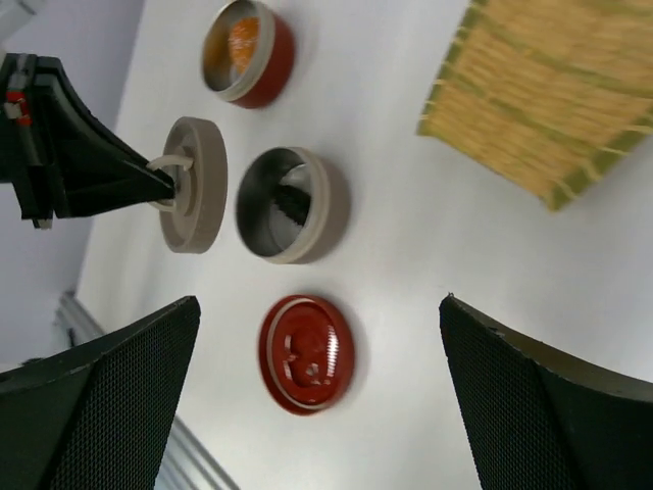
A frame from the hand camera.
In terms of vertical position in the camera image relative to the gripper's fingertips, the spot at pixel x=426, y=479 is further down.
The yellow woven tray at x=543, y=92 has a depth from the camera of 28.2 centimeters.
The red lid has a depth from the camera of 40.8 centimeters.
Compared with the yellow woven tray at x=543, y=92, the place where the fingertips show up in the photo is lower.
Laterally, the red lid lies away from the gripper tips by 1.8 centimeters left.
